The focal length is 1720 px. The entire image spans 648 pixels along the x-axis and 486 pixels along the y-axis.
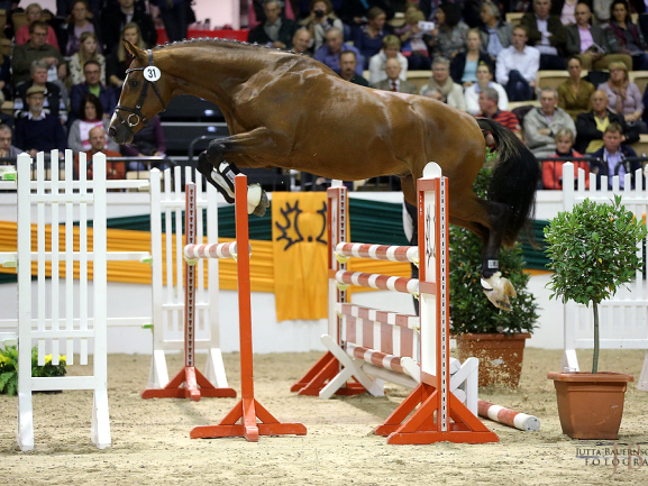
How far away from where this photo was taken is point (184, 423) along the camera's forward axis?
28.6ft

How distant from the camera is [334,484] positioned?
18.7 feet

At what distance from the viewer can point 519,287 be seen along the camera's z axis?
10712 mm

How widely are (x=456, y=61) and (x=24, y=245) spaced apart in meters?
12.7

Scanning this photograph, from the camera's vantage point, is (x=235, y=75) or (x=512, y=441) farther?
(x=235, y=75)

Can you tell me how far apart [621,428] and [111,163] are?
7.68 meters

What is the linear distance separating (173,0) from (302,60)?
1121cm

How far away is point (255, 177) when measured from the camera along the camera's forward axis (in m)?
15.1

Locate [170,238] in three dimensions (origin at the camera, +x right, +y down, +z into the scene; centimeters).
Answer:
(-105, -3, 1181)

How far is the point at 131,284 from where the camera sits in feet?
49.1

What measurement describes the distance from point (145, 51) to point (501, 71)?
37.5 ft

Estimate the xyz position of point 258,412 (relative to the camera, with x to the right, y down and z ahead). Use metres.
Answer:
(-0.29, 0.76, 7.74)

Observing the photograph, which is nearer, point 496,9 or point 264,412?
point 264,412

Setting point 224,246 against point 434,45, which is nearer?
point 224,246

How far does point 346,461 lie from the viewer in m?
6.50

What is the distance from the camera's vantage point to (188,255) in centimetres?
1037

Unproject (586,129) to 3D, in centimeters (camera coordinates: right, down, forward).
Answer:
(271, -117, 1778)

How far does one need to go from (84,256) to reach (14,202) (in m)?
7.21

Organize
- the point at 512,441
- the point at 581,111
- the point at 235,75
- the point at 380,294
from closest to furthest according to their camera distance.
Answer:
the point at 512,441 → the point at 235,75 → the point at 380,294 → the point at 581,111

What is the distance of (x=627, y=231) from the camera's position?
7501 mm

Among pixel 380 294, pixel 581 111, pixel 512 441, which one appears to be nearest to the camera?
pixel 512 441

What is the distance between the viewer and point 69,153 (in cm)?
746

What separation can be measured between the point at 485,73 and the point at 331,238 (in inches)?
314
